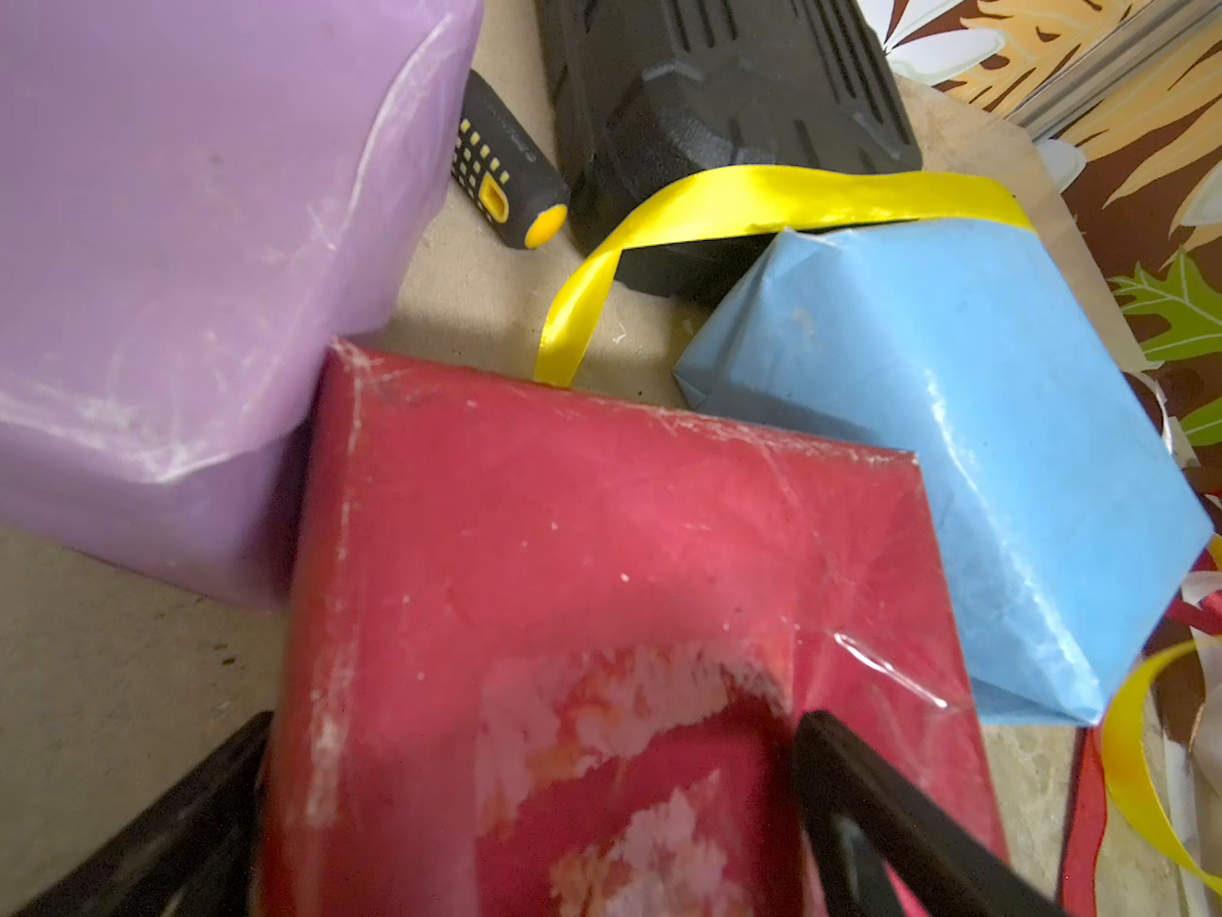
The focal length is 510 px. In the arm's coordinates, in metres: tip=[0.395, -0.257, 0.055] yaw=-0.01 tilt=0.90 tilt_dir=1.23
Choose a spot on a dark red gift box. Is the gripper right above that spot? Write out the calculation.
Dark red gift box: pixel (594, 584)
Where the gripper would land: (548, 744)
Offset right in the picture: about -0.003 m
Offset up in the picture: about 0.024 m
Picture right, in the arm's axes = (cos(yaw), sin(yaw)) = (cos(-0.01), sin(-0.01)) = (1.000, -0.010)
Picture up, in the arm's axes = (-sin(yaw), cos(yaw)) = (0.010, 1.000)
Move = offset right * picture right + offset up * picture up = -0.003 * (1.000, -0.010) + 0.024 * (0.010, 1.000) = (-0.003, 0.024) m
New position = tip + move = (0.395, -0.257) + (-0.003, 0.024) = (0.392, -0.233) m
Distance to move = sqrt((-0.003)^2 + 0.024^2) = 0.024 m
Lined up (within 0.02 m)? 0.024 >= 0.02, so no
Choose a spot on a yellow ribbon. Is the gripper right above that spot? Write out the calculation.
Yellow ribbon: pixel (727, 202)
Where the gripper would land: (548, 744)
Offset right in the picture: about 0.049 m
Offset up in the picture: about 0.126 m
Picture right, in the arm's axes = (cos(yaw), sin(yaw)) = (cos(-0.01), sin(-0.01)) = (1.000, -0.010)
Picture up, in the arm's axes = (-sin(yaw), cos(yaw)) = (0.010, 1.000)
Move = offset right * picture right + offset up * picture up = 0.049 * (1.000, -0.010) + 0.126 * (0.010, 1.000) = (0.050, 0.126) m
New position = tip + move = (0.395, -0.257) + (0.050, 0.126) = (0.445, -0.131) m
Distance to move = sqrt(0.050^2 + 0.126^2) = 0.136 m
Lined up (within 0.02 m)? 0.136 >= 0.02, so no
